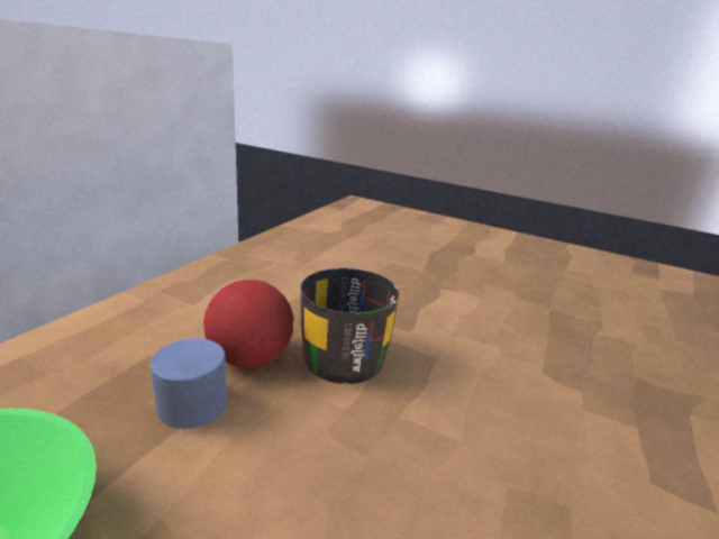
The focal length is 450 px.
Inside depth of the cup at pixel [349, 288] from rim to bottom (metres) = 0.061
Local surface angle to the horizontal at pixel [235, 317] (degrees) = 52
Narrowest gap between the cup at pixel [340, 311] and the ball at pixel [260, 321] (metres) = 0.005
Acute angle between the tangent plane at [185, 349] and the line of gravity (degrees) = 90
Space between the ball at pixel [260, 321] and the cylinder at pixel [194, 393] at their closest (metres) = 0.006
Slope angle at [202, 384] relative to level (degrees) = 90
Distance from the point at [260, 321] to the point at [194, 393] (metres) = 0.063
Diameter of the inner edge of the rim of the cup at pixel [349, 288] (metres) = 0.073
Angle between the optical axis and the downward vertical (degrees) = 66
